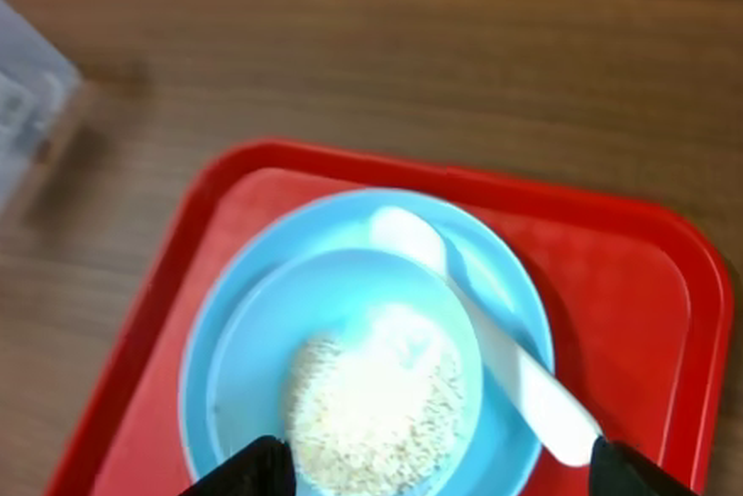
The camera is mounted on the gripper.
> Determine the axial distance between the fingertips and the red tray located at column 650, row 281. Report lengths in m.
0.164 m
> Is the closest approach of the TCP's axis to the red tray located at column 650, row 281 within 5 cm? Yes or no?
no
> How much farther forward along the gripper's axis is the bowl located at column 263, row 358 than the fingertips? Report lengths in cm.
15.0 cm
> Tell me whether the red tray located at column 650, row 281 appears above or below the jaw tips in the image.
above
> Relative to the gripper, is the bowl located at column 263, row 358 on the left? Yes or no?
yes
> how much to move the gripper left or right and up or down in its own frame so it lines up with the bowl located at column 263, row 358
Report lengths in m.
0.087 m to the left, then 0.081 m down
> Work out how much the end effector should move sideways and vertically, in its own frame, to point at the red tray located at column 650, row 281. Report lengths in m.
0.099 m to the right, then 0.046 m down
